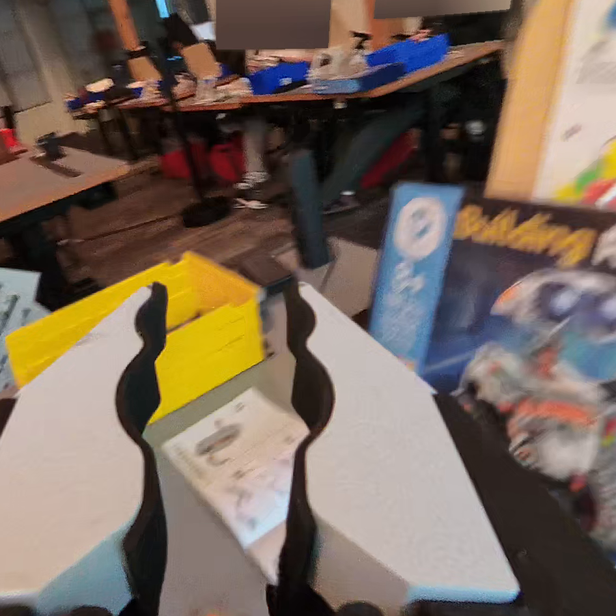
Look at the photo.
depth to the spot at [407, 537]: 2.8 in
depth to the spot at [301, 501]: 2.9 in
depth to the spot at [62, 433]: 3.1 in
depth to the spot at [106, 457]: 3.0 in
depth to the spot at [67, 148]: 97.0 in
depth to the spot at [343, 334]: 4.4 in
